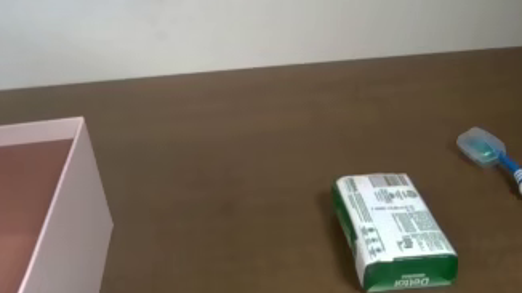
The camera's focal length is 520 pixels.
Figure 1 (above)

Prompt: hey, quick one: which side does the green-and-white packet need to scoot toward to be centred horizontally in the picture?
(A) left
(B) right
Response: (A) left

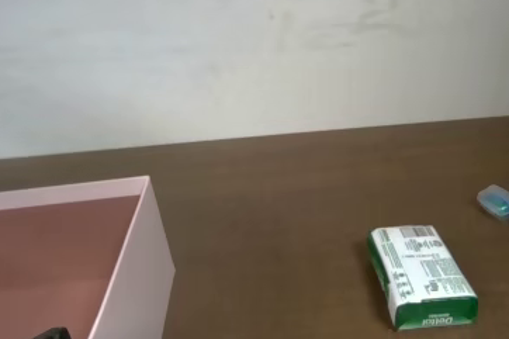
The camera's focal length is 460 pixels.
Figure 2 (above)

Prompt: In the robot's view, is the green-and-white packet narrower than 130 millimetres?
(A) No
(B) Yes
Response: (B) Yes

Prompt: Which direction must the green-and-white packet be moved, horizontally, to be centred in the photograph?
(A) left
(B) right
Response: (A) left

